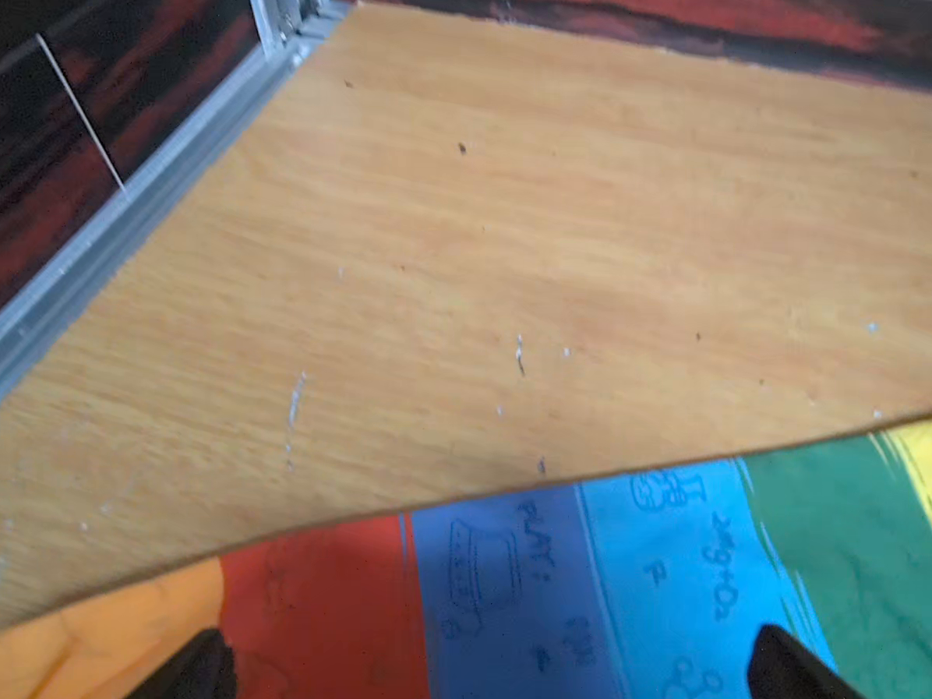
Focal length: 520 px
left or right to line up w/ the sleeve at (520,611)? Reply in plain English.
The side of the gripper that the sleeve at (520,611) is on is the right.
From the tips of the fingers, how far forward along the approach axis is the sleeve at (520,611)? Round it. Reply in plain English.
In the pointing direction, the distance still to close between the jaws and the sleeve at (520,611) is 4 cm.
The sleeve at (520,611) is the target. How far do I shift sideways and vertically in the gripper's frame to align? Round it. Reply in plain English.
The sideways and vertical offset from the gripper's axis to the sleeve at (520,611) is 2 cm right and 4 cm down.
